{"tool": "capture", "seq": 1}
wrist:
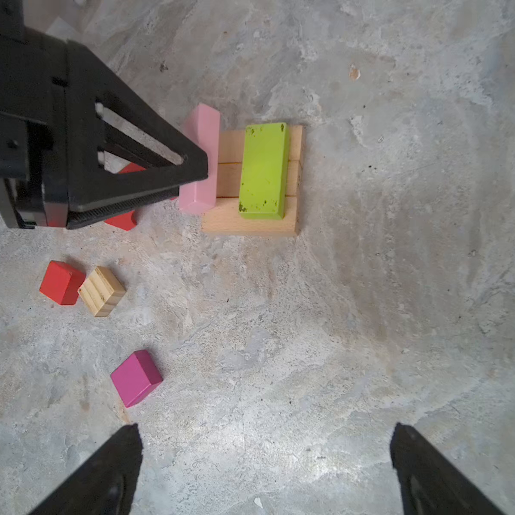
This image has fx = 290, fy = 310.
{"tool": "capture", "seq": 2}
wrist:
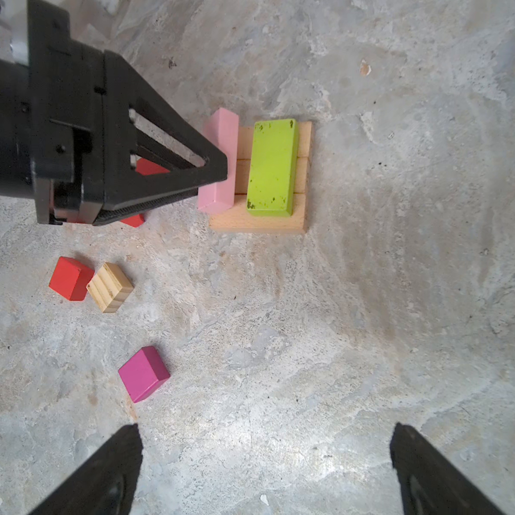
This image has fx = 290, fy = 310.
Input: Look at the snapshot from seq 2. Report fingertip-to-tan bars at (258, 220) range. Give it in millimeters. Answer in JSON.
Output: {"value_mm": 149}
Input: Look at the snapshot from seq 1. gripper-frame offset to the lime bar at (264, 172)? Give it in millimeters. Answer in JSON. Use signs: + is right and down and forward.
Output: {"right_mm": 2, "down_mm": -58, "forward_mm": 148}
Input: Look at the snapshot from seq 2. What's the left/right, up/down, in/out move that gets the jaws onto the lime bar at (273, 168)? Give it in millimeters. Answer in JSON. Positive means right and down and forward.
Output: {"right_mm": 8, "down_mm": -61, "forward_mm": 147}
